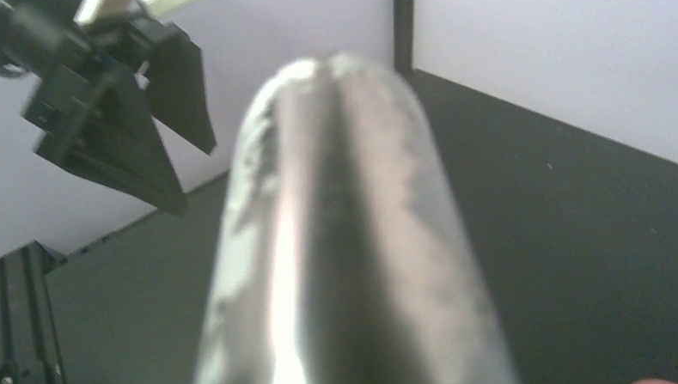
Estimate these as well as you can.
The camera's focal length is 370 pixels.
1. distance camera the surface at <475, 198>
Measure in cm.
Roughly 47.9 centimetres.
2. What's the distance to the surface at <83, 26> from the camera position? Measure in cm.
Close to 18.7 centimetres.
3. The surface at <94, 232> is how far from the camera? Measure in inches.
Estimated at 22.0 inches.
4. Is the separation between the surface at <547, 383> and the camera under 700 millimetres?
yes
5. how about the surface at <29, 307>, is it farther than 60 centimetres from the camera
no
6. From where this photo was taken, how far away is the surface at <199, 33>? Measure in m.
The surface at <199, 33> sits about 0.522 metres away.
